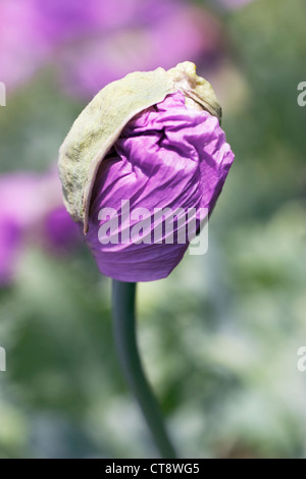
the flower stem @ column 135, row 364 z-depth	0.168 metres
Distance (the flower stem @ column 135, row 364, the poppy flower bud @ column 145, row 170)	0.041 metres
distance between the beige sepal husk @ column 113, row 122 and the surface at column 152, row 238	0.017 metres
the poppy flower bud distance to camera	0.140 metres
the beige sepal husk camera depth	0.139 metres
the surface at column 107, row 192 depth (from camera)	0.143 metres
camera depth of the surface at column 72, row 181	0.145 metres
